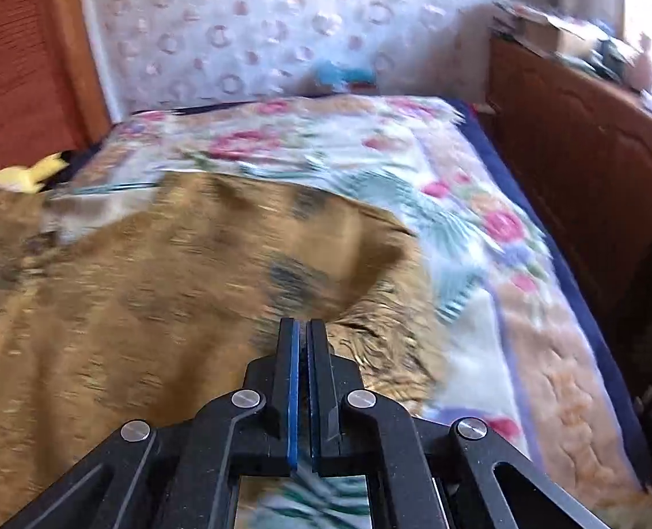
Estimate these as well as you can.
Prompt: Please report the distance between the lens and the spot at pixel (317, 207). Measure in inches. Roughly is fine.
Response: It's 13 inches away.

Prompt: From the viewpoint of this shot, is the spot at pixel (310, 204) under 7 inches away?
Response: No.

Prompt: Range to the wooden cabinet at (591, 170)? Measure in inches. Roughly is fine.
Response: 38 inches from the camera.

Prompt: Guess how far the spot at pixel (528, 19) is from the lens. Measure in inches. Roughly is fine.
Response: 45 inches, roughly.

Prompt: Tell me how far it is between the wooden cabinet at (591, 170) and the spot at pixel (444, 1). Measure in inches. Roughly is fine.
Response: Approximately 47 inches.

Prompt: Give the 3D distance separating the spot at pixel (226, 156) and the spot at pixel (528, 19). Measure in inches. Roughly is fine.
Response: Roughly 57 inches in a straight line.

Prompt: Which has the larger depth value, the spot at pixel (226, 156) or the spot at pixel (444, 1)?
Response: The spot at pixel (444, 1), by depth.

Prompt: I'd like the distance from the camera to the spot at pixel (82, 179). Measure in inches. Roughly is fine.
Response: Maybe 38 inches.

